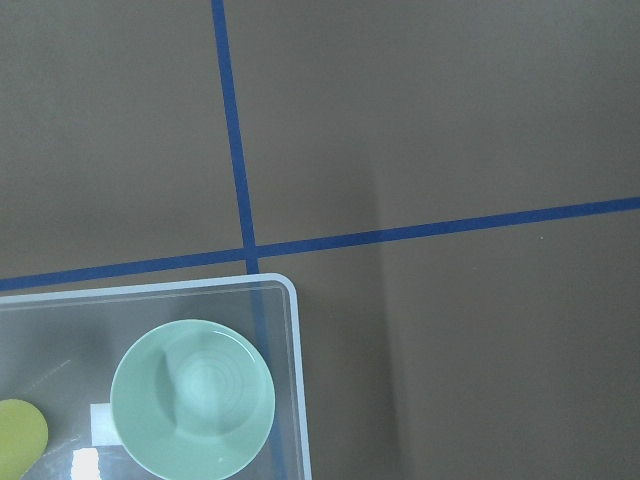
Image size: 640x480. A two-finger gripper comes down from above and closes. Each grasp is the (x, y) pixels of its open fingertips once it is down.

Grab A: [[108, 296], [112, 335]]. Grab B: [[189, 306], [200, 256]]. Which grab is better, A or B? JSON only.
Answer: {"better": "B", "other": "finger_hits_object"}

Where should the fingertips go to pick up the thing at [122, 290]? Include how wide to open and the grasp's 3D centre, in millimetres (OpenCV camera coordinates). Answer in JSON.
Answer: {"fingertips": [[162, 264], [165, 303]], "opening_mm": 27, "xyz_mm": [-106, 28, 314]}

